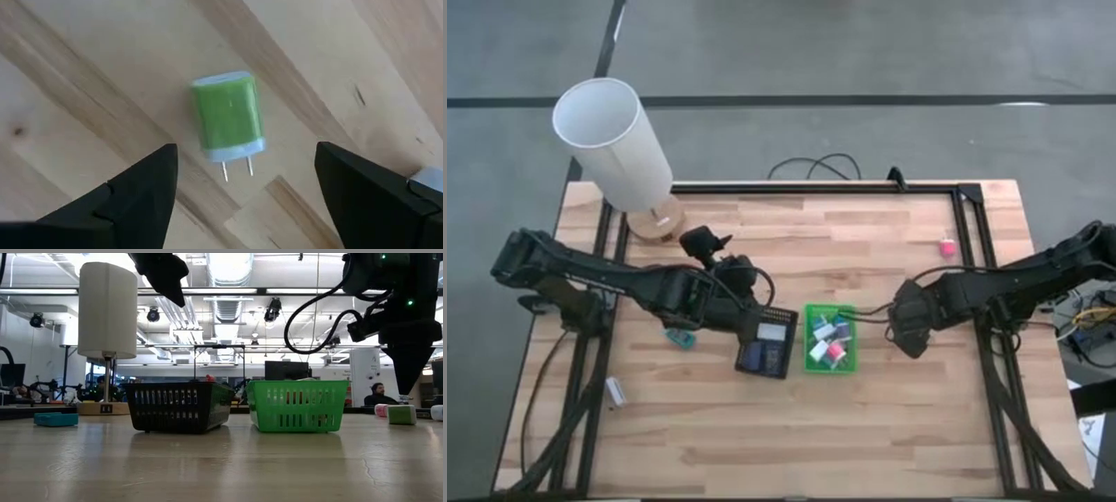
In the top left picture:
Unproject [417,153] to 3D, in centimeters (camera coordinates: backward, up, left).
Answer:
(-18.3, -1.8, -12.1)

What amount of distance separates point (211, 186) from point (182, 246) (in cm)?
4.0

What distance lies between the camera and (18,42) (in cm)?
13.5

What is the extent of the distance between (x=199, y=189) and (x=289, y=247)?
70 millimetres

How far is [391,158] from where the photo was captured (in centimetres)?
18.1

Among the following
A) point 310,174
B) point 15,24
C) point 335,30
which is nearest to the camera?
point 15,24

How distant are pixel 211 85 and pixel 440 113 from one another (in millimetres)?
146

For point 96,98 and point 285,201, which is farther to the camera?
point 285,201

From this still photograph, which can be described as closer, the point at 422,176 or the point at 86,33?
the point at 86,33

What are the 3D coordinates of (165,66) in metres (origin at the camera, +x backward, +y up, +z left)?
(-0.147, 0.028, 0.028)

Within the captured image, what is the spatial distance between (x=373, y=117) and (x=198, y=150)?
102mm

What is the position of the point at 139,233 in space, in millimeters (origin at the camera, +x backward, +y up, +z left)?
(-72, -25, 19)

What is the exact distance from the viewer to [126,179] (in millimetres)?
77

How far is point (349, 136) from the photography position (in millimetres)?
173

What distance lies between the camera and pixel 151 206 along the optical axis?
0.256 ft

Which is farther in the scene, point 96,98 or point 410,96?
point 410,96

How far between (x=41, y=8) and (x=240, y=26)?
0.091m

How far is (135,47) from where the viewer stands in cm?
14.3

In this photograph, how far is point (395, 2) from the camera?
0.508ft

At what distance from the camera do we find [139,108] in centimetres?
15.1

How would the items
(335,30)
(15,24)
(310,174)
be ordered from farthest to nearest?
(310,174), (335,30), (15,24)

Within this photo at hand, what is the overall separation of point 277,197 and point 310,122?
4.8 centimetres

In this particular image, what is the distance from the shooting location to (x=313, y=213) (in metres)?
0.184
